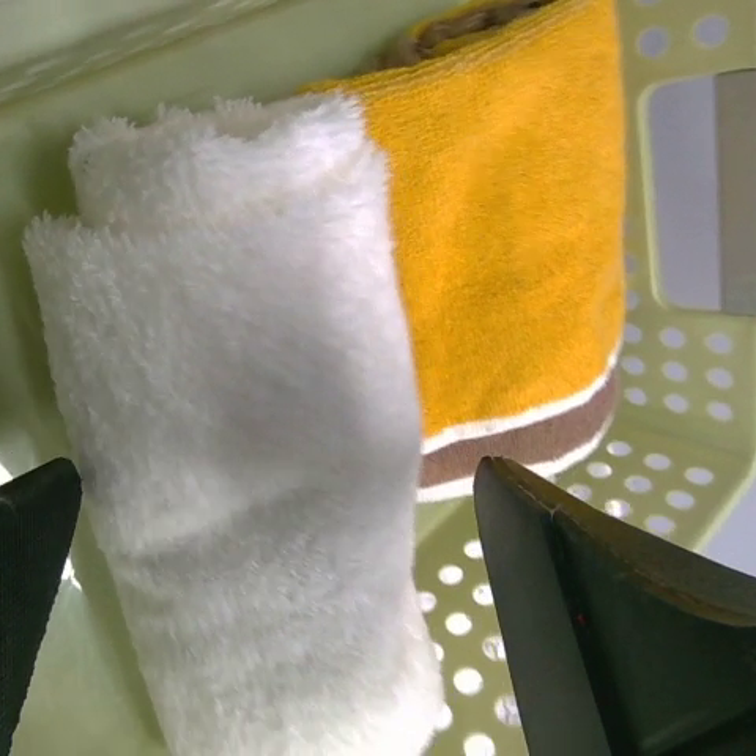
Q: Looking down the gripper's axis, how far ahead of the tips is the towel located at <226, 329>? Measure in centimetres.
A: Approximately 1.4 centimeters
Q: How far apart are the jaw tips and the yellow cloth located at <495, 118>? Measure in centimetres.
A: Approximately 9.9 centimeters
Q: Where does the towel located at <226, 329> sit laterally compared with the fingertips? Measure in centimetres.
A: Left by 0.9 centimeters
